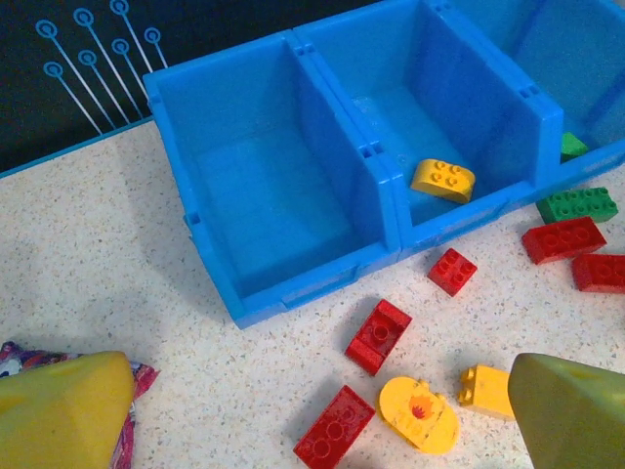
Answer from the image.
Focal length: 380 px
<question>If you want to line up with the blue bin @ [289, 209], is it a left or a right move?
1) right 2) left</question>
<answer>2</answer>
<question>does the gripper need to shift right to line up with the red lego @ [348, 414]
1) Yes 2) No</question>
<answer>1</answer>
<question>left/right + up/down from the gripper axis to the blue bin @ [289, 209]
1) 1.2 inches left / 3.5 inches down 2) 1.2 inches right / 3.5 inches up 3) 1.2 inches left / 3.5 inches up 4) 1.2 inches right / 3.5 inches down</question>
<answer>1</answer>
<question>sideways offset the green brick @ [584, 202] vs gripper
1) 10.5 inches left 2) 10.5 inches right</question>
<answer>2</answer>
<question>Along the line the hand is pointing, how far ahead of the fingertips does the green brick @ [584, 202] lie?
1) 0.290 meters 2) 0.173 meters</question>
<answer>1</answer>
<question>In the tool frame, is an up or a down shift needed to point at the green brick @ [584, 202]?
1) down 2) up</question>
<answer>1</answer>
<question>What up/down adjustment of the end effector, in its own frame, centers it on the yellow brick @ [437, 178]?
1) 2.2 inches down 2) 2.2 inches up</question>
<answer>1</answer>
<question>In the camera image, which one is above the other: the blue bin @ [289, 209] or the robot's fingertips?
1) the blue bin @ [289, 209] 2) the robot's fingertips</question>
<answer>1</answer>
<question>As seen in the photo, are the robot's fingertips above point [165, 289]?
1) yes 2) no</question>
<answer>2</answer>
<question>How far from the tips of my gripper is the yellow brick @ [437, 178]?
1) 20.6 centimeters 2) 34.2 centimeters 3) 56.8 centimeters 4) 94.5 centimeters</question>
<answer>2</answer>
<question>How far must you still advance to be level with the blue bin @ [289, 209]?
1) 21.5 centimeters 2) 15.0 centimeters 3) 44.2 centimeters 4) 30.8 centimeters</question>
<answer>4</answer>
